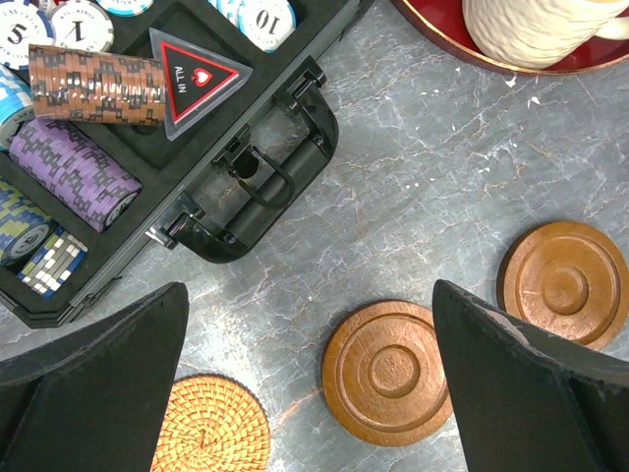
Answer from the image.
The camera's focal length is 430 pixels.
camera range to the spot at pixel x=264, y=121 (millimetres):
324
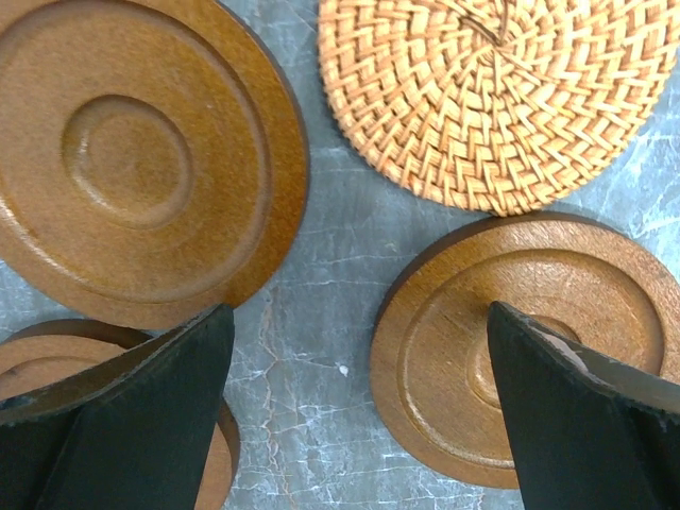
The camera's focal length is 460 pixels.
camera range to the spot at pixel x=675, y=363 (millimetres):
148
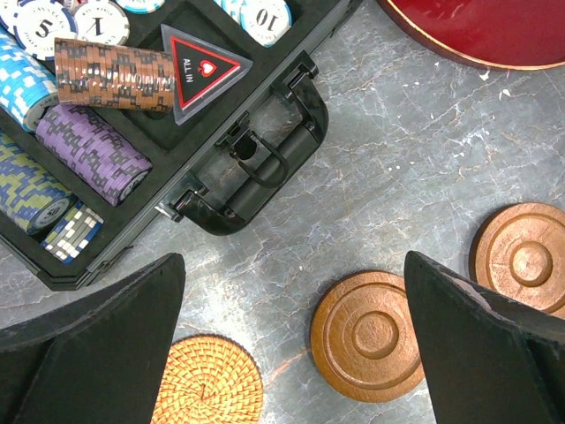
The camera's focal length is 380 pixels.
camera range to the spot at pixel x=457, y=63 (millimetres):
336
